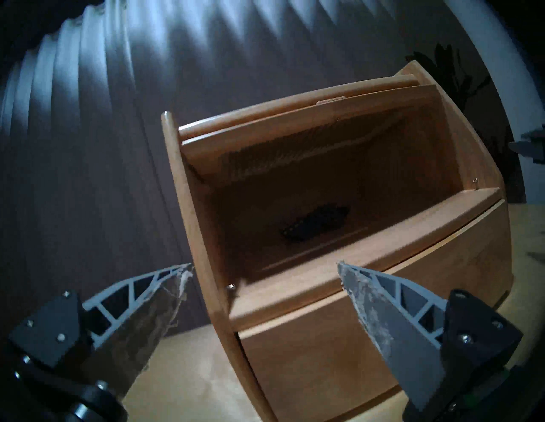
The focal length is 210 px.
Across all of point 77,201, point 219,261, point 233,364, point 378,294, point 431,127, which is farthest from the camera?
point 77,201

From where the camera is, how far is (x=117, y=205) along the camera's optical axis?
946 mm

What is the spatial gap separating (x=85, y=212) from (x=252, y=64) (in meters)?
1.203

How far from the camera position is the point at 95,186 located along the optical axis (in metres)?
0.940

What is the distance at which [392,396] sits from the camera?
178 mm

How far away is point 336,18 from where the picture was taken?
1.153m

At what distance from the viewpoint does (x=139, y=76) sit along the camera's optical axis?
1.008 metres

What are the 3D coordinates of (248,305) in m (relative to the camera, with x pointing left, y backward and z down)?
(0.020, -0.187, 0.088)

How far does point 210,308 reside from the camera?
168 millimetres

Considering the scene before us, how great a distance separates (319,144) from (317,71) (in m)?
1.026

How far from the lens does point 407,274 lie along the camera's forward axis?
0.604ft

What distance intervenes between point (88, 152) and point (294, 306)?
4.282 ft

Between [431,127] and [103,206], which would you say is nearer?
[431,127]

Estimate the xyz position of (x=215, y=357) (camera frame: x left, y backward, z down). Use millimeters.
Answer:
(110, -391, 303)

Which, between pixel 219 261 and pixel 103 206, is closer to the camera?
pixel 219 261

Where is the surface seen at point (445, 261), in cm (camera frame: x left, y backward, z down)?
(-18.5, -19.1, 5.4)

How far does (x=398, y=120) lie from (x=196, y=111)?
988 millimetres

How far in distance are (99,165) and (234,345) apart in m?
1.203

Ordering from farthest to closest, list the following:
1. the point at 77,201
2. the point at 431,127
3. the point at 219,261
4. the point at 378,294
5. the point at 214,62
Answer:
1. the point at 214,62
2. the point at 77,201
3. the point at 431,127
4. the point at 219,261
5. the point at 378,294

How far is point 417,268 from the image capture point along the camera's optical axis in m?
0.186

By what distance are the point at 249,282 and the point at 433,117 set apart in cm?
37.9

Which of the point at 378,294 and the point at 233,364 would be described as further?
the point at 233,364

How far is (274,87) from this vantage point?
3.596 ft
